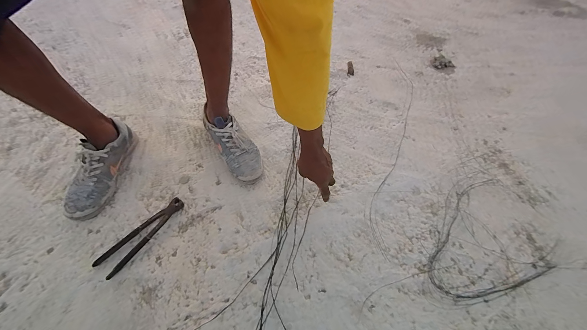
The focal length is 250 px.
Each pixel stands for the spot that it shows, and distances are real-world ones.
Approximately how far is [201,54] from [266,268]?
1.661 feet

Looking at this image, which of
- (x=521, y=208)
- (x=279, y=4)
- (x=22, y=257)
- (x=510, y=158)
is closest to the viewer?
(x=279, y=4)

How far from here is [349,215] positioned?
67.2cm

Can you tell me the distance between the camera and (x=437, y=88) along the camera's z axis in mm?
986

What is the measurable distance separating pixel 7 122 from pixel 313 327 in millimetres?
1079

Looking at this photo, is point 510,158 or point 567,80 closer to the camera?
point 510,158

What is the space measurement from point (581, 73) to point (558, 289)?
99.0 cm

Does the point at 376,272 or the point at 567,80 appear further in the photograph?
the point at 567,80

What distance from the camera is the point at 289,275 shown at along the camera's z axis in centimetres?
57.7

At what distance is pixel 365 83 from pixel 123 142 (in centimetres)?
84.1

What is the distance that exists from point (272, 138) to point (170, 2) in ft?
3.167

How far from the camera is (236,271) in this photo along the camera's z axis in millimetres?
571

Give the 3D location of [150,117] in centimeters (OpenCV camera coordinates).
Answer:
(-46.3, -15.6, 82.0)

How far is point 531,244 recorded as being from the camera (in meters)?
0.650

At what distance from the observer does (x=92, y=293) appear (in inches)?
21.06

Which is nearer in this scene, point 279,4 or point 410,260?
point 279,4

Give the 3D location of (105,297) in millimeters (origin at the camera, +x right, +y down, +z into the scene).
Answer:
(-396, 280, 532)

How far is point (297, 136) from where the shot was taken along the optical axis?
79.7 centimetres

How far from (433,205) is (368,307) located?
33.6 cm

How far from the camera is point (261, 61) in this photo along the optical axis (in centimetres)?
100.2

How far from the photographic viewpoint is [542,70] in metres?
1.063

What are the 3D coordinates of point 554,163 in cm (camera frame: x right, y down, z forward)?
(83.5, -0.5, 80.8)

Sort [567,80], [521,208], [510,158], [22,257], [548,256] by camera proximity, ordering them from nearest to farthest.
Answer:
1. [22,257]
2. [548,256]
3. [521,208]
4. [510,158]
5. [567,80]
